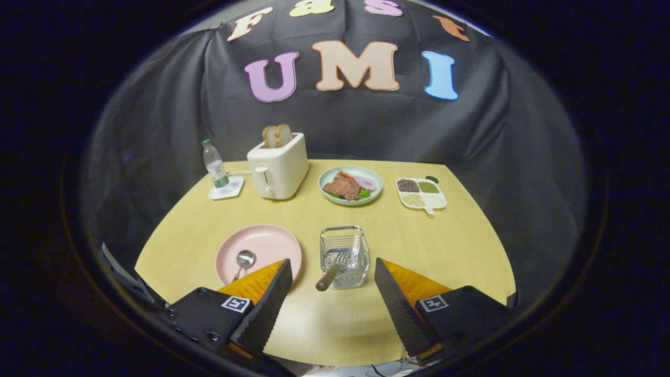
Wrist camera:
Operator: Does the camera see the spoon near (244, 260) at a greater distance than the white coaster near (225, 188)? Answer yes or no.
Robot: No.
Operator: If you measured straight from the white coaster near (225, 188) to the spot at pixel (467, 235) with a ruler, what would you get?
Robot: Roughly 825 mm.
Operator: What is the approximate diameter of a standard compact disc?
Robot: A standard compact disc is approximately 12 centimetres in diameter.
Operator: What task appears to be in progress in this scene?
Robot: The gripper appears to be about to handle food or utensils at a table laid out for a meal.
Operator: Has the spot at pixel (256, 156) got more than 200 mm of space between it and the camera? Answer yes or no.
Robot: Yes.
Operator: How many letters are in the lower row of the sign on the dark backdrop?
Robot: There are three letters in the lower row.
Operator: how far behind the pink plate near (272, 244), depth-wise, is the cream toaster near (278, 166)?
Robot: 65 mm.
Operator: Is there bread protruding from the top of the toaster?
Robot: Yes, there is.
